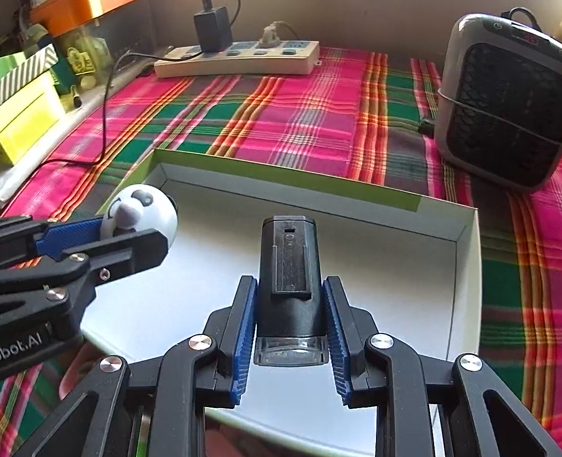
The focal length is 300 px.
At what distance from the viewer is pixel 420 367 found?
0.219 feet

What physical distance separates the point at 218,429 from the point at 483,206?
9.17 inches

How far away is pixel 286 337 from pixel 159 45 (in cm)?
67.9

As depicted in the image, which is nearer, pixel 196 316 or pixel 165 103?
pixel 196 316

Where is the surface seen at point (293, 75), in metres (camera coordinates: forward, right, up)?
(0.352, 0.016, 0.197)

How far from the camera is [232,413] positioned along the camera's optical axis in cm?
13.3

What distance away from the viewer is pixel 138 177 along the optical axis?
0.212m

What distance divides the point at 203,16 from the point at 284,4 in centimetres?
16.8

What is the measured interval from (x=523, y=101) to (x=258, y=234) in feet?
0.704

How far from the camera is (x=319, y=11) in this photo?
40.3 cm

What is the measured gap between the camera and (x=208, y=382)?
0.070 m

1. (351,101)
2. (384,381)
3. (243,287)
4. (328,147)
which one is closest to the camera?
(384,381)

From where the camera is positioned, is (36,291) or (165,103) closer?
(36,291)

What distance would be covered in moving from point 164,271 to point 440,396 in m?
0.177

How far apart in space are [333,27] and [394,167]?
13.57 inches

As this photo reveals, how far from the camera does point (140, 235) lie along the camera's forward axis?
124mm

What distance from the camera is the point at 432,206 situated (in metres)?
0.163

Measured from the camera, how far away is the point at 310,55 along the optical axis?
0.340m

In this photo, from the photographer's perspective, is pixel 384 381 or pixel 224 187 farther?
pixel 224 187

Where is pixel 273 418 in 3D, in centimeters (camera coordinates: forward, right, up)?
(13.2, -0.4, -9.8)

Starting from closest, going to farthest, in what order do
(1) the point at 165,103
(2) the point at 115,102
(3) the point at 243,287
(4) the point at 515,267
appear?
(3) the point at 243,287, (4) the point at 515,267, (1) the point at 165,103, (2) the point at 115,102

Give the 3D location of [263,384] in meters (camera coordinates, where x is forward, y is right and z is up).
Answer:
(0.143, -0.009, -0.083)

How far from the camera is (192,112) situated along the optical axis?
319mm
